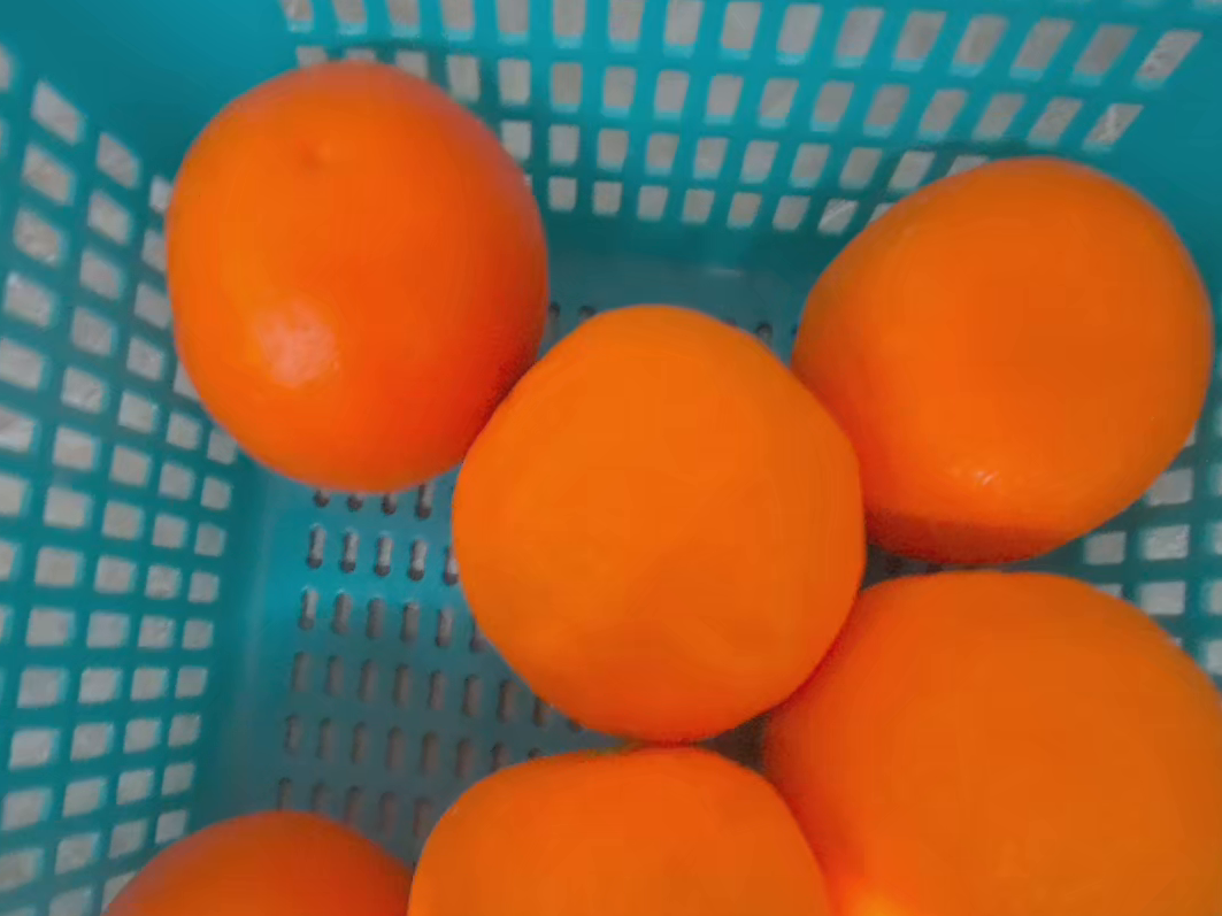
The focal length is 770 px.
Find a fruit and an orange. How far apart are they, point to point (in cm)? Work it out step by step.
Fruit: at (654, 509), depth ≈ 13.4 cm
Orange: at (1006, 322), depth ≈ 13.6 cm
Offset in the image plane ≈ 7.0 cm
Depth offset = 13.6 - 13.4 = 0.2 cm
Total distance = sqrt(offset in the image plane^2 + depth offset^2) = sqrt(7.0^2 + 0.2^2) = 7.0 cm
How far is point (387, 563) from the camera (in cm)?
21.3
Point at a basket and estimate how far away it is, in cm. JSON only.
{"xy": [33, 638], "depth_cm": 15.9}
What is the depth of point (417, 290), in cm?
14.1
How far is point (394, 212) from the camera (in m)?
0.138
